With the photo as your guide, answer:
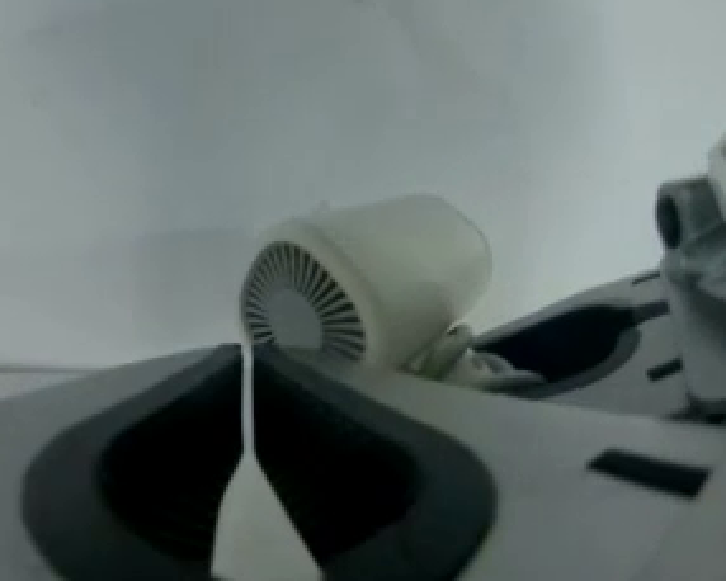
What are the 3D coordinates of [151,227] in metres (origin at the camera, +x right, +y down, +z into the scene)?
(-0.120, -0.031, 0.196)

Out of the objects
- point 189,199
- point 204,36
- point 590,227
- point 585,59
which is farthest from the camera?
point 590,227

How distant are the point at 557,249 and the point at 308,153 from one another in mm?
346

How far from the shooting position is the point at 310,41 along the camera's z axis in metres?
0.198

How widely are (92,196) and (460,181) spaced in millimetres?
276

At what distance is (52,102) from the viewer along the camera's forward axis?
5.37 inches

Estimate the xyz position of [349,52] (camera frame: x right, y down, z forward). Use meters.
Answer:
(-0.002, -0.150, 0.214)

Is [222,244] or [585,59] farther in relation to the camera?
[585,59]

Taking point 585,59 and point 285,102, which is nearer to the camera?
point 285,102

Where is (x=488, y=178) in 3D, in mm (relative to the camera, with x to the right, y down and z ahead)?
(114, -93, 337)

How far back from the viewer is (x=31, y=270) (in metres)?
0.168

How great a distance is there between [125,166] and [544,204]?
1.304ft

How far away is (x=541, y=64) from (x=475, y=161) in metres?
0.127

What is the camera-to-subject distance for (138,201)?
18.6cm

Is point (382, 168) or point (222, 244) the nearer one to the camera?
point (222, 244)

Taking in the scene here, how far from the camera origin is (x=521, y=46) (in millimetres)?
300

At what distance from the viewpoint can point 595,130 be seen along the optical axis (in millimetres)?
423

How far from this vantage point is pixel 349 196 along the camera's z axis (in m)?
0.261

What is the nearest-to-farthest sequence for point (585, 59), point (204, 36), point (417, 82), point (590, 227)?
point (204, 36), point (417, 82), point (585, 59), point (590, 227)

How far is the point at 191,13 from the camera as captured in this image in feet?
0.502

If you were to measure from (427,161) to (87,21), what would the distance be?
252 millimetres

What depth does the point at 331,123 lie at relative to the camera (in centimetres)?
23.1

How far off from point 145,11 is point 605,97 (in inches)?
19.88
